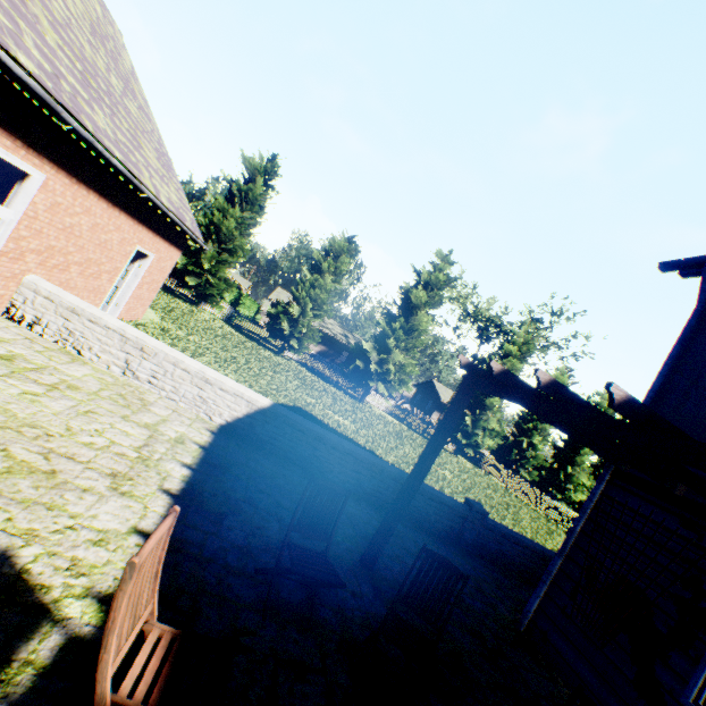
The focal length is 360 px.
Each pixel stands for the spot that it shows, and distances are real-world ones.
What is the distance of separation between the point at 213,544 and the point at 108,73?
986cm

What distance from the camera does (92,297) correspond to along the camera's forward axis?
860cm

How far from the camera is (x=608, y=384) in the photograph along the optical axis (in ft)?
8.82

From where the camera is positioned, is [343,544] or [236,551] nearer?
[236,551]

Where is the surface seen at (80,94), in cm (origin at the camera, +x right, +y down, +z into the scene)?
(-409, -387, 550)

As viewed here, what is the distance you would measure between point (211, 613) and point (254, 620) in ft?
1.30

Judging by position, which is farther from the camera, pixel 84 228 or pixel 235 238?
pixel 235 238

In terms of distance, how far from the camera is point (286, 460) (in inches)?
284

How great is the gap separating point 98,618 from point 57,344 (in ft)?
18.2

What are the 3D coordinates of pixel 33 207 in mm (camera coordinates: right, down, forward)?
(-4827, -2206, 5549)

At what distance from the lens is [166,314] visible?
16.1 meters

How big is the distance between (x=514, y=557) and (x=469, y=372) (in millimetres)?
6117

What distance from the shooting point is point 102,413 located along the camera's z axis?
5.00 meters

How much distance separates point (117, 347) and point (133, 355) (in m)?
0.29

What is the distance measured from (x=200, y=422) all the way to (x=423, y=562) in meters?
4.64

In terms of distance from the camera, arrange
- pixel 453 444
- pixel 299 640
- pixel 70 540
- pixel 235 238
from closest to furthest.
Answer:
pixel 70 540
pixel 299 640
pixel 235 238
pixel 453 444

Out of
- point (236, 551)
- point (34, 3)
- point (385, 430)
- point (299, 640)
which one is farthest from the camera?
point (385, 430)

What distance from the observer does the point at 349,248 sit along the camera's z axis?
2758 cm

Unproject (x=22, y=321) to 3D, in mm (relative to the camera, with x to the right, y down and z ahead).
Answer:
(-5639, -534, 6263)

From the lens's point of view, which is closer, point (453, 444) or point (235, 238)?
point (235, 238)

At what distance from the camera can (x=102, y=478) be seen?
379cm

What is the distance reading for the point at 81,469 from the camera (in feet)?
12.3

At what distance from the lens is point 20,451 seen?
138 inches
